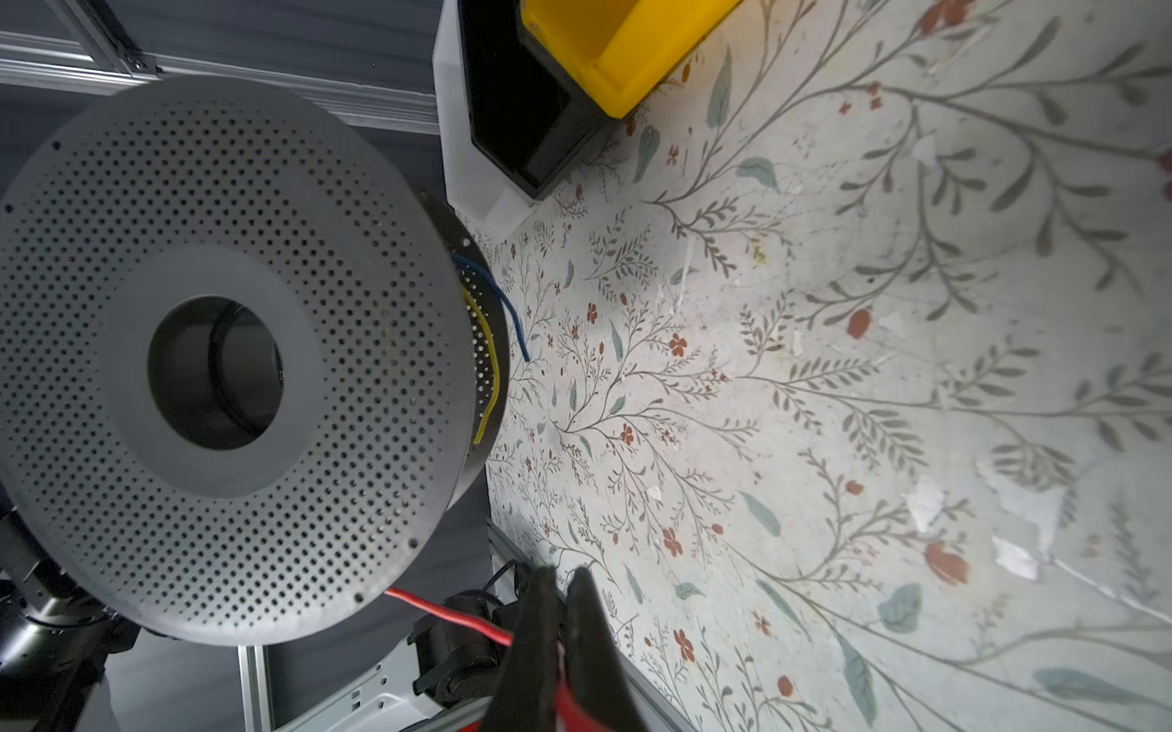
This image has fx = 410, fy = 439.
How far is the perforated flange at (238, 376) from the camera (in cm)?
14.3
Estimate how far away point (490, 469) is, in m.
0.71
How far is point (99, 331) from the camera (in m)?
0.15
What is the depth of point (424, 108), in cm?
78.0
